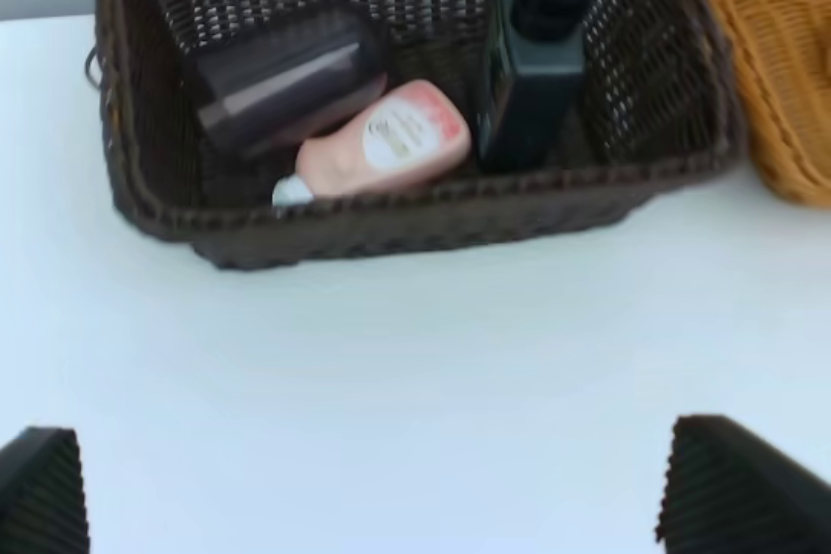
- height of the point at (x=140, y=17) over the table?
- 6.8 cm
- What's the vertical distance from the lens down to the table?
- 47.8 cm
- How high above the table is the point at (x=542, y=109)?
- 9.3 cm
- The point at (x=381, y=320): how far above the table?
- 0.0 cm
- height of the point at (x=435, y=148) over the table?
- 5.3 cm
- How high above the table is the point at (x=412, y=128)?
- 5.5 cm
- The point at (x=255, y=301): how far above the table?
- 0.0 cm
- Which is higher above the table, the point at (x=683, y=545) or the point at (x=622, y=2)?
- The point at (x=683, y=545)
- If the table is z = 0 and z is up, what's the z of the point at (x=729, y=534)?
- 37.4 cm
